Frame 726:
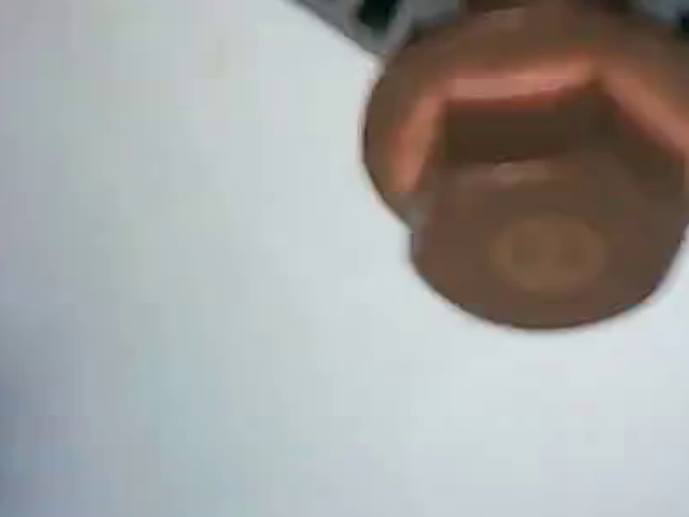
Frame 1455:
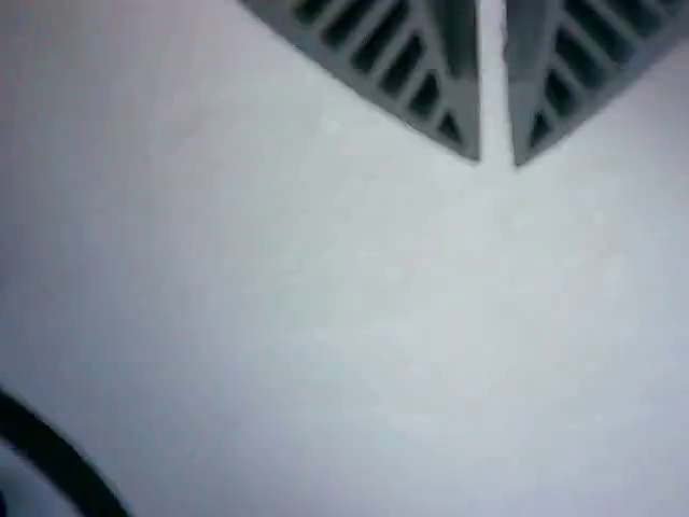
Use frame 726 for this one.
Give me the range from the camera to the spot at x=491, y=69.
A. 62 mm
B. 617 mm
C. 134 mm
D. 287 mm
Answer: A. 62 mm
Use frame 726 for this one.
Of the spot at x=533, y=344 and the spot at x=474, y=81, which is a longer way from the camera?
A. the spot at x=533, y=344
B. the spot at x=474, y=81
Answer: A. the spot at x=533, y=344
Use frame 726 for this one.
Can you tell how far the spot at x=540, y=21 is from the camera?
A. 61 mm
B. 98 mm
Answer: A. 61 mm
